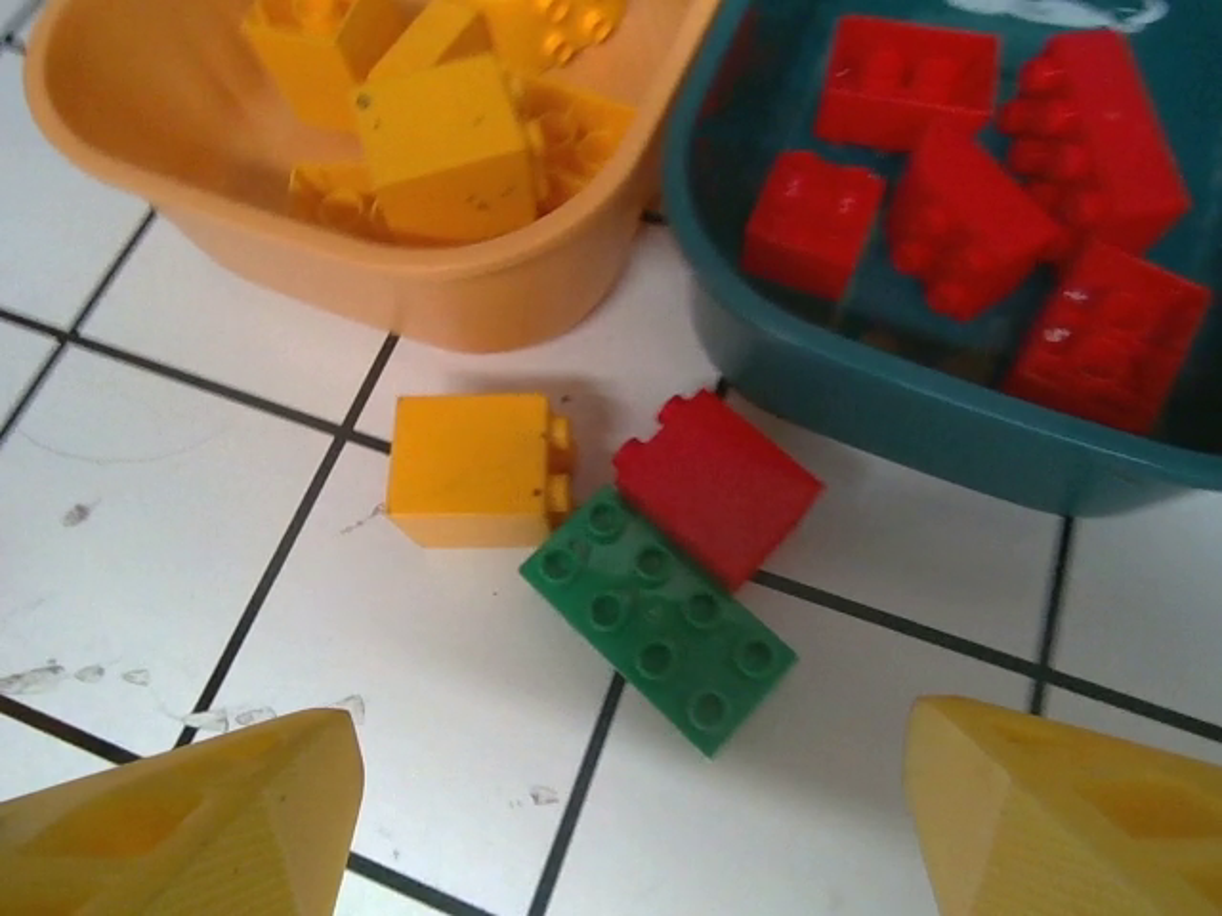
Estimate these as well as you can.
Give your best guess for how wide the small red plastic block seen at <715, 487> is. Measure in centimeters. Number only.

3.9

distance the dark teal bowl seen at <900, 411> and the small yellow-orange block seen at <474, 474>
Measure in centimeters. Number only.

9.8

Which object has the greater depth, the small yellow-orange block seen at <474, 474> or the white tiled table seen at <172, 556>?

white tiled table

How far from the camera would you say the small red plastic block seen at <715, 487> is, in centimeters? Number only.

17.6

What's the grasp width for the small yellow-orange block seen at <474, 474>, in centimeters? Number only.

4.6

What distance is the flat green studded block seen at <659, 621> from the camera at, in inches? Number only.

7.0

